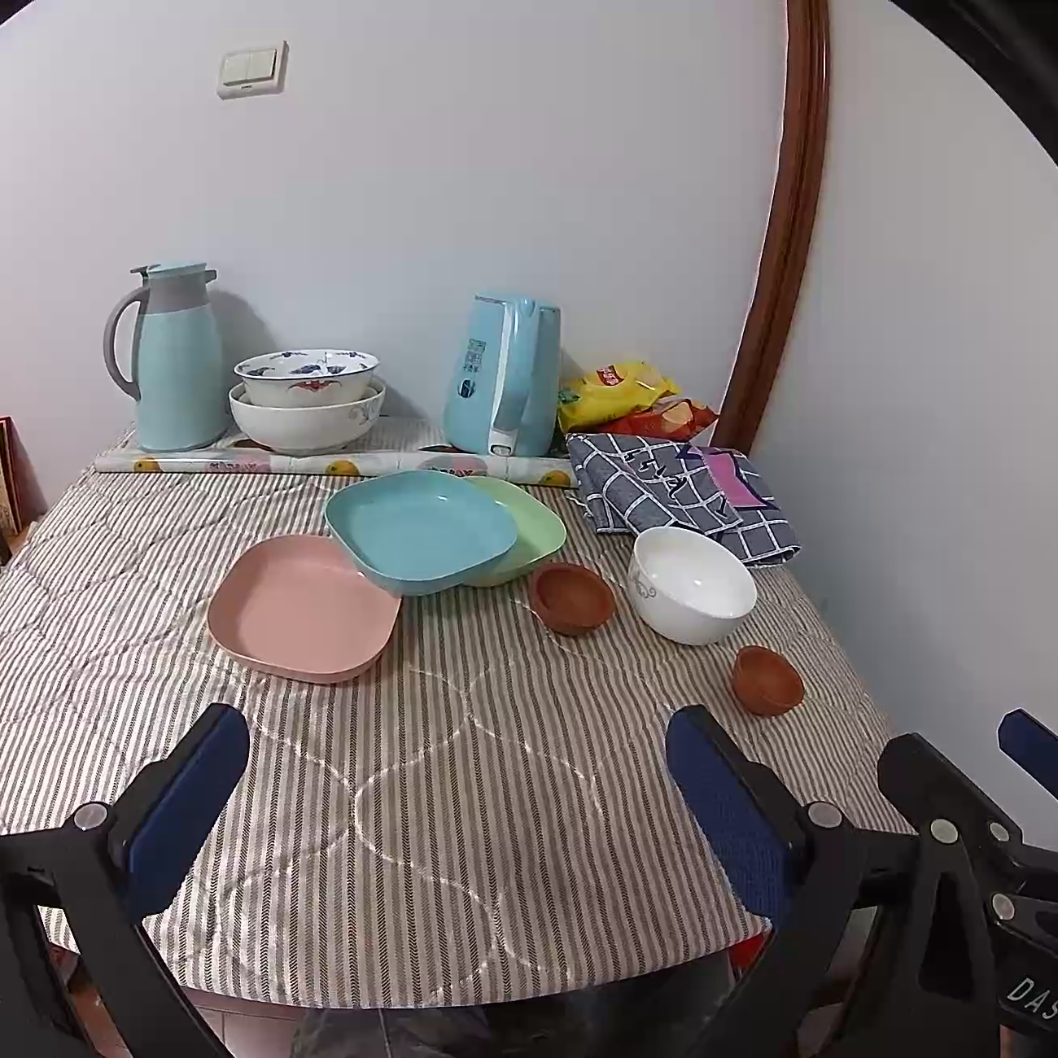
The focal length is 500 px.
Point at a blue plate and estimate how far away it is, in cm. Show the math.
Pixel: (419, 531)
Edge pixels: (349, 552), (498, 503)
Span in pixels = √((498 − 349)² + (552 − 503)²) = 157 px
True span ≈ 13.4 cm
Distance = focal length × true span / span in pixels = 500 × 13.4 / 157 = 42.7 cm
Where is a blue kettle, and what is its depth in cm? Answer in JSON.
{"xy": [180, 380], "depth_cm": 50.7}
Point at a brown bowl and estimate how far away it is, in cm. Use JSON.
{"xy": [767, 684], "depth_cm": 36.3}
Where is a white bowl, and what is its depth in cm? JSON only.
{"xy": [681, 604], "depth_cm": 35.9}
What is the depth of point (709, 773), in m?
0.086
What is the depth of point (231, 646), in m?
0.338
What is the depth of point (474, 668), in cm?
36.4
